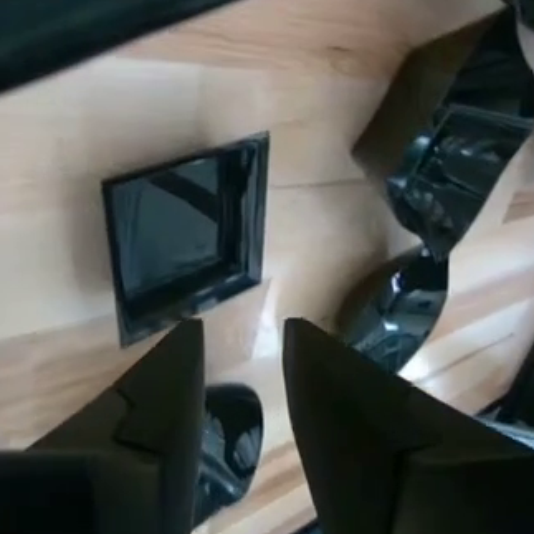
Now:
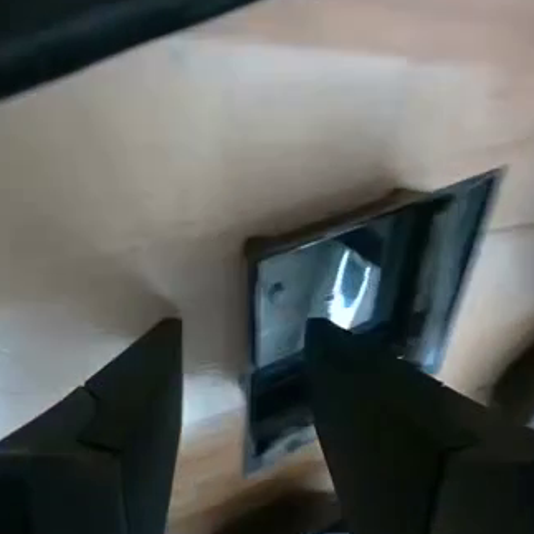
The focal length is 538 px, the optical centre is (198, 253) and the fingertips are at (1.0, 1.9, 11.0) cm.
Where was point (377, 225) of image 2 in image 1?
[200, 173]
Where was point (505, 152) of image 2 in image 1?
[291, 128]
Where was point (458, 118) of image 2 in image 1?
[250, 103]
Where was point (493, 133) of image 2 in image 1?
[279, 114]
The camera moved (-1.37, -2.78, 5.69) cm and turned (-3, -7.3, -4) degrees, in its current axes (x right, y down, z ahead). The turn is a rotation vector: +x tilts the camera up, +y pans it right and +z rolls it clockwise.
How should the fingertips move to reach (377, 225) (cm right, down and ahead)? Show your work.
Same point in image 1: (200, 173)
Lens distortion: small
Corrected for the turn = (200, 173) rotated by (3, 7.3, 4) degrees = (276, 146)
Parallax in x = 276 - 377 = -101 px
Pixels from centre = 276 - 198 = 78 px
Depth = (focal length · move right - pixels from centre · move ahead) / parallax = (538 · (-1.37) - 78 · 5.69) / (-101) = (-737.06 - 443.82) / (-101) = -1180.88 / (-101) = 11.7 cm
Right of the camera = (x - centre x) · depth / focal length = (377 - 198) · 11.7 / 538 = 3.9 cm
Down from the camera = (y - centre y) · depth / focal length = (225 - 253) · 11.7 / 538 = -0.6 cm
From the fingertips = (right, down, depth) - fingertips = (3.9, -0.6, 11.7) - (1.0, 1.9, 11.0) = (2.9, -2.5, 0.7) cm
If I closed now, would that point be between the fingertips? no
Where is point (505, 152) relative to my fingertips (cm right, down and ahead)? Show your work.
Same point in image 1: (291, 128)
Lens distortion: small
Corrected for the turn = (291, 128) rotated by (3, 7.3, 4) degrees = (375, 103)
Parallax in x = 375 - 505 = -130 px
Pixels from centre = 375 - 198 = 177 px
Depth = (focal length · move right - pixels from centre · move ahead) / parallax = (538 · (-1.37) - 177 · 5.69) / (-130) = (-737.06 - 1007.13) / (-130) = -1744.19 / (-130) = 13.4 cm
Right of the camera = (x - centre x) · depth / focal length = (505 - 198) · 13.4 / 538 = 7.6 cm
Down from the camera = (y - centre y) · depth / focal length = (152 - 253) · 13.4 / 538 = -2.5 cm
From the fingertips = (right, down, depth) - fingertips = (7.6, -2.5, 13.4) - (1.0, 1.9, 11.0) = (6.6, -4.4, 2.4) cm
If I closed now, would that point be between the fingertips? no
